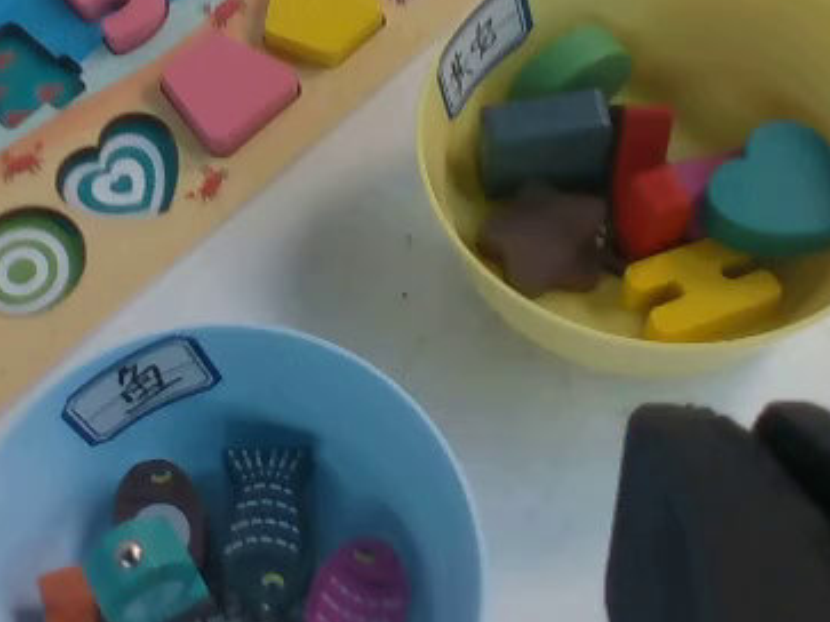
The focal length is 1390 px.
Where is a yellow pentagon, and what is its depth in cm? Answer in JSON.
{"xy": [325, 12], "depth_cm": 40.7}
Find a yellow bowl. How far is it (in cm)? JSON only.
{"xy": [741, 42], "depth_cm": 37.5}
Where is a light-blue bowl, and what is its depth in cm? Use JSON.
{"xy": [385, 481], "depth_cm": 32.8}
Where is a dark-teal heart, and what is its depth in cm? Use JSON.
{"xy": [776, 202], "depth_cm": 34.6}
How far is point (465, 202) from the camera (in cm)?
37.3
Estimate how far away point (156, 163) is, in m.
0.399
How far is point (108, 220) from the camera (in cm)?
39.2
